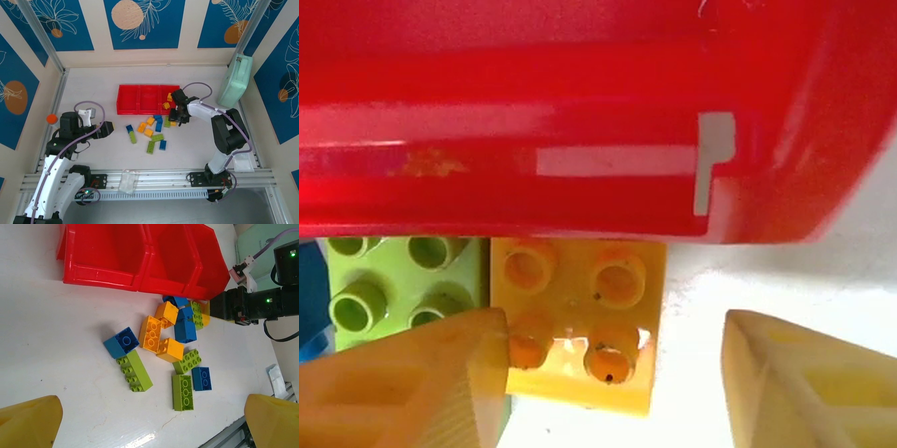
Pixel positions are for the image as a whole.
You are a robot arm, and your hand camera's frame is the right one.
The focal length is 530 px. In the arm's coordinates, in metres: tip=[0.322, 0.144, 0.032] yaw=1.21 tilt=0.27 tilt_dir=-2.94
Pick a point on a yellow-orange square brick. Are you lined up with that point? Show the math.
Yellow-orange square brick: pixel (581, 340)
Where the gripper would land: (619, 328)
Gap right in the picture ≈ -0.007 m
Gap up in the picture ≈ -0.003 m
Picture right, in the arm's axes = (cos(yaw), sin(yaw)) = (cos(1.21), sin(1.21)) = (0.353, 0.936)
Picture up, in the arm's axes = (-sin(yaw), cos(yaw)) = (-0.936, 0.353)
Move = gap right × picture right + gap up × picture up = -0.007 × (0.353, 0.936) + (-0.003) × (-0.936, 0.353) = (0.000, -0.008) m
Target = tip + move = (0.322, 0.144) + (0.000, -0.008) = (0.322, 0.136) m
Length of the move = √(0.000² + (-0.008)²) = 0.008 m
Lined up (within 0.02 m)? 0.008 < 0.02, so yes
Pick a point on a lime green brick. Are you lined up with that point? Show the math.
Lime green brick: pixel (399, 287)
Where the gripper would land: (619, 328)
Gap right in the picture ≈ -0.043 m
Gap up in the picture ≈ 0.005 m
Picture right, in the arm's axes = (cos(yaw), sin(yaw)) = (cos(1.21), sin(1.21)) = (0.353, 0.936)
Picture up, in the arm's axes = (-sin(yaw), cos(yaw)) = (-0.936, 0.353)
Move = gap right × picture right + gap up × picture up = -0.043 × (0.353, 0.936) + 0.005 × (-0.936, 0.353) = (-0.020, -0.038) m
Target = tip + move = (0.322, 0.144) + (-0.020, -0.038) = (0.302, 0.106) m
Length of the move = √((-0.020)² + (-0.038)²) = 0.043 m
Lined up (within 0.02 m)? 0.043 ≥ 0.02, so no
